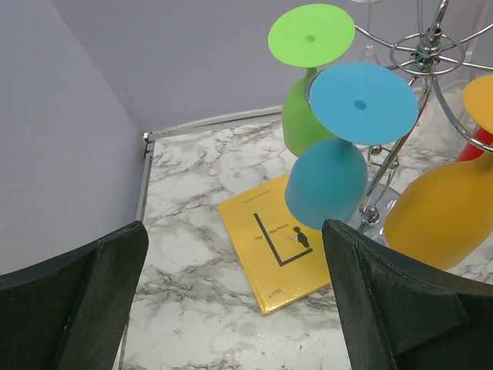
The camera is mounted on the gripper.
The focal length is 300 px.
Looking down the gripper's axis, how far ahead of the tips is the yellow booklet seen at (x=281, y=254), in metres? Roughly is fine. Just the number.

0.16

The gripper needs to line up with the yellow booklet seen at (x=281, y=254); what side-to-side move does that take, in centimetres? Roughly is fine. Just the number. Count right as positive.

+6

